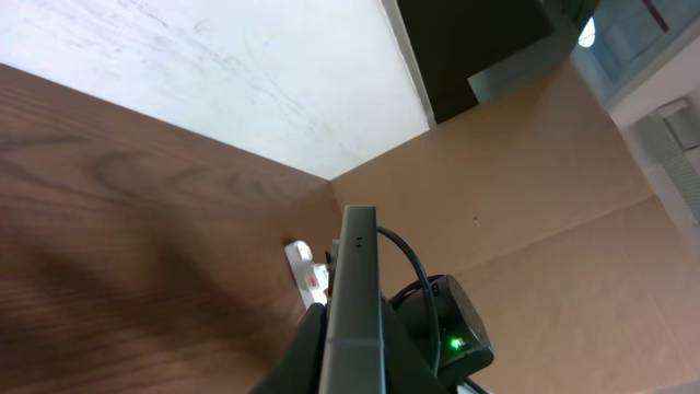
the surface at [98, 85] range from camera (cm): 41.9
range to the surface at [253, 49] (cm): 46.4
dist the surface at [579, 349] to the surface at [648, 158] (cm): 260.7
farther-by the surface at [648, 158] vs the surface at [616, 172] (cm): 184.2
distance camera to the surface at [201, 48] (cm): 42.8
the surface at [98, 85]–the surface at [616, 172] distance (cm): 105.6
camera proximity the surface at [579, 349] vs the surface at [1, 83]: surface at [1, 83]
